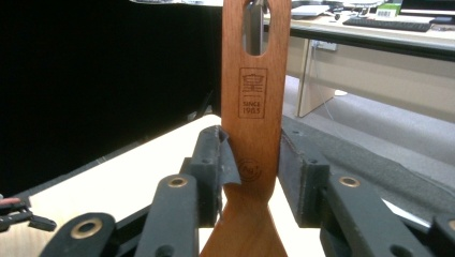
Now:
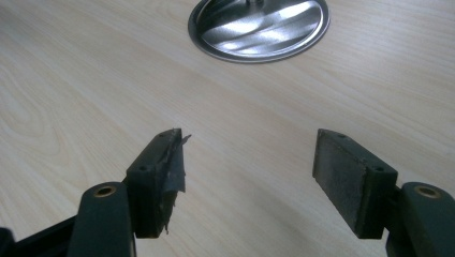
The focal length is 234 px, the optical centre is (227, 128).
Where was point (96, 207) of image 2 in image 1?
on the gripper
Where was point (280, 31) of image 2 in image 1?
out of view
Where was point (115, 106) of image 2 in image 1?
out of view
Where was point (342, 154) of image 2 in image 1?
on the gripper
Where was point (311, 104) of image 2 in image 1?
out of view
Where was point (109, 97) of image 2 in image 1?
out of view
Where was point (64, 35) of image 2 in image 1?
out of view
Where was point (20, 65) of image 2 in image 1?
out of view
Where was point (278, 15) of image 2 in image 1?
out of view
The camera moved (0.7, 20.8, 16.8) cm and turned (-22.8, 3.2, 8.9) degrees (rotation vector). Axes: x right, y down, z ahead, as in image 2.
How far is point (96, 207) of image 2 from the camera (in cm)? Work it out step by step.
Same point in image 1: it moves with the camera, so can't triangulate
Depth by eye ≈ 5.8 cm
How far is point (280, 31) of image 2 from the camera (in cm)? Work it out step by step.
Same point in image 1: out of view, so can't triangulate
Depth by eye ≈ 22.3 cm
